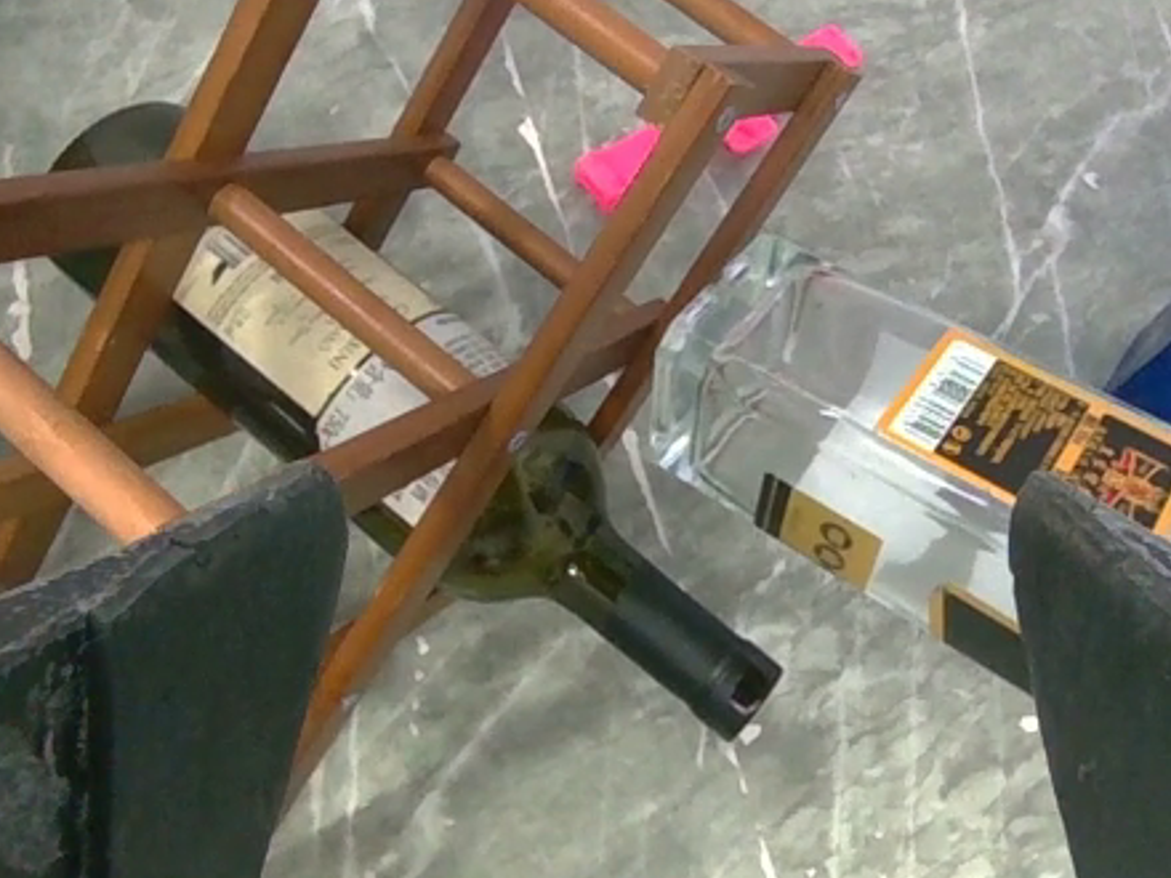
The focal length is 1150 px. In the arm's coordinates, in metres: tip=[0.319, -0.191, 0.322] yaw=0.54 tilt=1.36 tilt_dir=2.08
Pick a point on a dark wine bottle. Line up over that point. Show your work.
Dark wine bottle: at (307, 352)
Spot straight below the gripper: (576, 772)
Error right in the image ≈ -0.095 m
Error up in the image ≈ 0.107 m
Image right, in the arm's axes = (cos(yaw), sin(yaw)) = (cos(0.54), sin(0.54)) = (0.858, 0.514)
Image up, in the arm's axes = (-sin(yaw), cos(yaw)) = (-0.514, 0.858)
Move = error right × image right + error up × image up = -0.095 × (0.858, 0.514) + 0.107 × (-0.514, 0.858) = (-0.137, 0.043) m
New position = tip + move = (0.319, -0.191) + (-0.137, 0.043) = (0.182, -0.148) m
Length of the move = √((-0.137)² + 0.043²) = 0.144 m
Lined up before moving (within 0.02 m)? 0.144 ≥ 0.02, so no
